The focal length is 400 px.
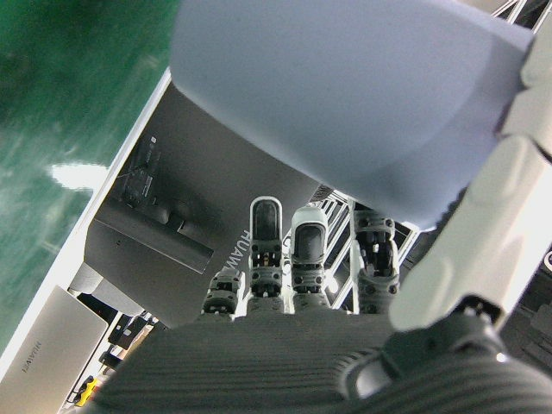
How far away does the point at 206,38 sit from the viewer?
151 millimetres

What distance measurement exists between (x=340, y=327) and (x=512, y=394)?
48 millimetres

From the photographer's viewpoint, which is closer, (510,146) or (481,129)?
(510,146)

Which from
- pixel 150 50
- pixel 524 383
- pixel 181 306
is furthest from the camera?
pixel 181 306

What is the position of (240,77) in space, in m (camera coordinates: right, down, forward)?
(-0.014, -0.051, 0.152)

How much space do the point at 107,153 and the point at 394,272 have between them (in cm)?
15.7

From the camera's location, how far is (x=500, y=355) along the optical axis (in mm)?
79

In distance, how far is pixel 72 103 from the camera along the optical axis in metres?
0.154

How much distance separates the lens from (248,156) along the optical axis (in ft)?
1.830

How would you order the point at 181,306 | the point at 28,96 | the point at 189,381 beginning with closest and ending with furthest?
the point at 189,381, the point at 28,96, the point at 181,306

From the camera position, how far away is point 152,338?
0.382ft

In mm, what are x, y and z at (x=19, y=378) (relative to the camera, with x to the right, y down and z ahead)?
(-533, 348, 821)

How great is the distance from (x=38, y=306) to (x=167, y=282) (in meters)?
0.497

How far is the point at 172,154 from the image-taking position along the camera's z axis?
59.7 centimetres

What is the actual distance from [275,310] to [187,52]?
0.136 meters

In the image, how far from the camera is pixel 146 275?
0.737m

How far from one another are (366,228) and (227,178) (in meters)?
0.408

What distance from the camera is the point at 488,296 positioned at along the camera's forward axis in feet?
0.262

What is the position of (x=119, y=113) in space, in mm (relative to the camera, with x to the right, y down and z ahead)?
(-76, -47, 193)

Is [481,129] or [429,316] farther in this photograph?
[481,129]

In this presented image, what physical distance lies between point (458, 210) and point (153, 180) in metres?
0.590

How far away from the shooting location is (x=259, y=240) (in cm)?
23.0

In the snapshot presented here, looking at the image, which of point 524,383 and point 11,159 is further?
point 11,159
